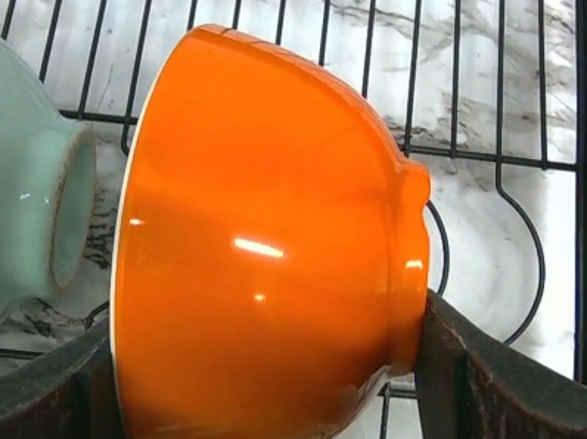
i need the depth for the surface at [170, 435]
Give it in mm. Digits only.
104
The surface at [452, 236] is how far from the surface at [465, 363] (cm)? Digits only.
14.8
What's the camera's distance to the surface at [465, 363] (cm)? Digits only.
9.3
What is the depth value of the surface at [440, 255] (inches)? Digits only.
9.2
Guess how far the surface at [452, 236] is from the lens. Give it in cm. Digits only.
23.6
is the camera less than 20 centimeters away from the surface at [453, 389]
yes
